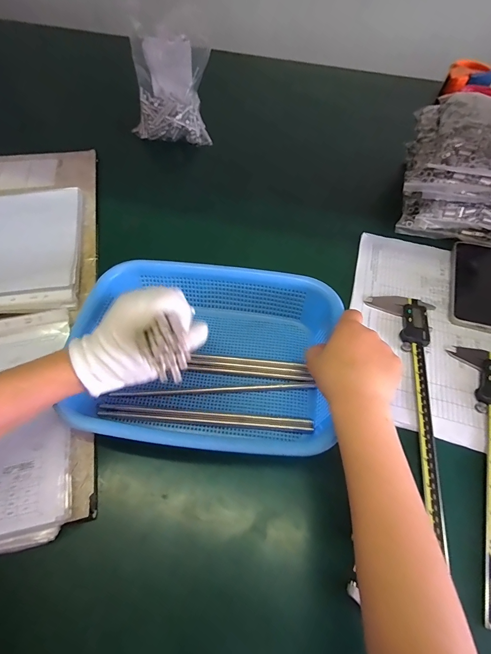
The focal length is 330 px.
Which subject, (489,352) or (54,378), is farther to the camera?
(489,352)

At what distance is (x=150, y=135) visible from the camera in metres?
0.656

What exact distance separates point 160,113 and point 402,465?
677mm

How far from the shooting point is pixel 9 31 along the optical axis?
87.4 cm

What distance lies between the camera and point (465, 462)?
36.3 cm

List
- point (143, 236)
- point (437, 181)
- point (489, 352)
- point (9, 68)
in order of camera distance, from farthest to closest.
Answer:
point (9, 68) → point (143, 236) → point (437, 181) → point (489, 352)

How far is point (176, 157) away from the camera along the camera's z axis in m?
0.688

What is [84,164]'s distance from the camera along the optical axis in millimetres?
599

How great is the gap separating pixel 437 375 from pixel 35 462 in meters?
0.454

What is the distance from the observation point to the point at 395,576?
0.702ft

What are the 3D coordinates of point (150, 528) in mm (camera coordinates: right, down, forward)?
(-94, 199, 327)

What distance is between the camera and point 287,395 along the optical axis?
394 mm

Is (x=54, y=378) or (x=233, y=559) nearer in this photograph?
(x=54, y=378)

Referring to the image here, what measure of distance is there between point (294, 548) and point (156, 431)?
6.74 inches

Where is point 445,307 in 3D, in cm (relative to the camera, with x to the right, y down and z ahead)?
(27.7, -2.6, 45.8)

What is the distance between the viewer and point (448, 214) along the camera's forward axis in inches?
19.37

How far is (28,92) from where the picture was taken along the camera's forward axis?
983 millimetres

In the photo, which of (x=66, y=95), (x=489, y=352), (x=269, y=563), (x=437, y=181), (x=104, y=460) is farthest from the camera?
(x=66, y=95)

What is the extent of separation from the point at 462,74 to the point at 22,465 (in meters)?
1.007

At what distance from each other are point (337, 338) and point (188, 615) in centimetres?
29.4

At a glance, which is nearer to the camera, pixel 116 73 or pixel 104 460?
pixel 104 460

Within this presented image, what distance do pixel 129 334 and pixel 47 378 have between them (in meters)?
0.075

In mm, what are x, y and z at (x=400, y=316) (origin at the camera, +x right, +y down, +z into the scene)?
(211, -14, 450)
